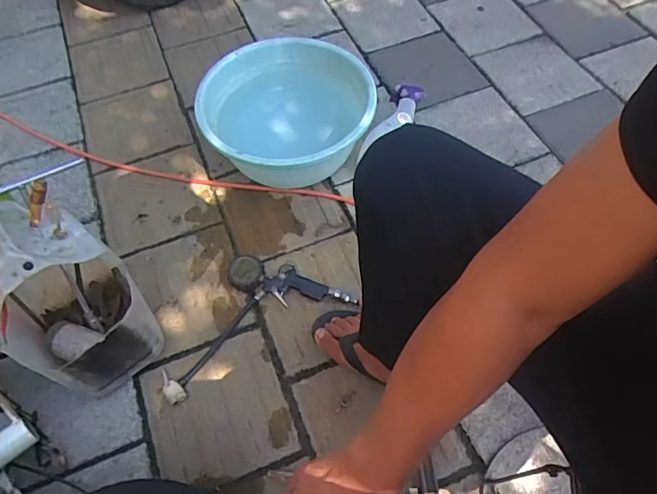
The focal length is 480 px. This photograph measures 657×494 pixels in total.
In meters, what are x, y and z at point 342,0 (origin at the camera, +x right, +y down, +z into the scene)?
(0.037, -0.668, 1.295)

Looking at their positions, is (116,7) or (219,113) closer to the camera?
(219,113)

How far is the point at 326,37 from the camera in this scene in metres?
1.221

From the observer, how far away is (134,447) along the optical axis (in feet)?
2.629

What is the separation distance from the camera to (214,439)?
81.0 cm

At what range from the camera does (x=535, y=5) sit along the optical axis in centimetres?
131.0

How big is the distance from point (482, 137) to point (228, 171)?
581 mm

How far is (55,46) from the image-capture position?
4.182 feet

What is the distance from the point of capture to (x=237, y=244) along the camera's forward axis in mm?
984

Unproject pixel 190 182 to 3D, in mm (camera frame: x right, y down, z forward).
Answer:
(-305, -142, 1051)

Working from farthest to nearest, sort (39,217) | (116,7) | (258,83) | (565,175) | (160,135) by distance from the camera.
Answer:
(116,7) → (160,135) → (258,83) → (39,217) → (565,175)

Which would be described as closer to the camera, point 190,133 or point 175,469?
point 175,469

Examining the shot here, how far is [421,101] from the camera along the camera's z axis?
1.132 meters

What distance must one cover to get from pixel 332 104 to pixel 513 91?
463 millimetres

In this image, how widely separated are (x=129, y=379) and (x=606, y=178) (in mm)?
815

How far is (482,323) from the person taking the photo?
0.352m

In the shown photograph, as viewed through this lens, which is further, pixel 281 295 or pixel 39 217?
pixel 281 295

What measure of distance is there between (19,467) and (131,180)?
22.78 inches

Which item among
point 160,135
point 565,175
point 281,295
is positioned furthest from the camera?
point 160,135

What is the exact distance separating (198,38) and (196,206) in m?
0.512

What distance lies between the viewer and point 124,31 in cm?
125.4

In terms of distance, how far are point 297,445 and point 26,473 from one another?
0.435 m

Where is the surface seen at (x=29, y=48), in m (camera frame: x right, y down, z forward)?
(-0.793, -0.526, 1.261)
